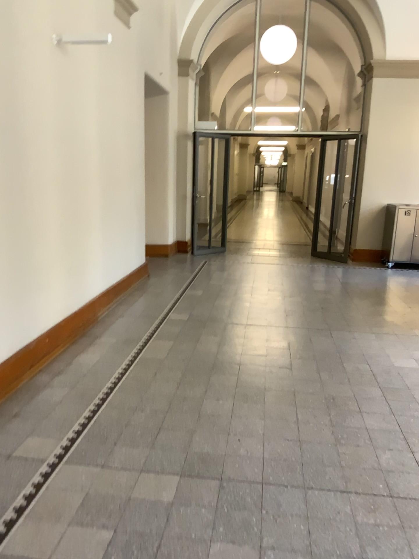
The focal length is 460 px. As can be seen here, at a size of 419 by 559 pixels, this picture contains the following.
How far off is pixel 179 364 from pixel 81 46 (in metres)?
2.81

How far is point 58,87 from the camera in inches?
141

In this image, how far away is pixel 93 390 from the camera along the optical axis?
123 inches

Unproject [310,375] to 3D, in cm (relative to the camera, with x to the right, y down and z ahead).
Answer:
(75, 76, 345)

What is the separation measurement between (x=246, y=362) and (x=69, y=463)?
1.66 metres

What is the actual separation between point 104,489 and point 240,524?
654mm

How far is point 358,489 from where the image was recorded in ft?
7.27

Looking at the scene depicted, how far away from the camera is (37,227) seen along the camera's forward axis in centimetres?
335

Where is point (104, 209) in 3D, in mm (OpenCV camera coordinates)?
(-1068, -655, 4770)

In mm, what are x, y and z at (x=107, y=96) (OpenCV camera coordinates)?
(-1031, -1796, 4703)

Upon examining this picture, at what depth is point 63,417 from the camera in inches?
109

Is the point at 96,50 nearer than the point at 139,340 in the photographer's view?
No

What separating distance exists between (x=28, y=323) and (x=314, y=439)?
208 cm

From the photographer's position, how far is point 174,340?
13.4 ft

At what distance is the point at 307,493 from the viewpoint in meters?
2.18

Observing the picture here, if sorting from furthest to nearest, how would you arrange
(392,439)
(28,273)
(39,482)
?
(28,273) > (392,439) > (39,482)

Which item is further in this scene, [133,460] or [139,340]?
[139,340]

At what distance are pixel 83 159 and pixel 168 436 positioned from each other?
263 centimetres

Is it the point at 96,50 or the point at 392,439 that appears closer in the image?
the point at 392,439

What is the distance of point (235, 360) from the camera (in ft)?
12.1

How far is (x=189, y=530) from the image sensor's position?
6.33 feet

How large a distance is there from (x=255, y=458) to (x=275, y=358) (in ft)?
4.56

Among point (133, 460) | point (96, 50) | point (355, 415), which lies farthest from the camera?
point (96, 50)
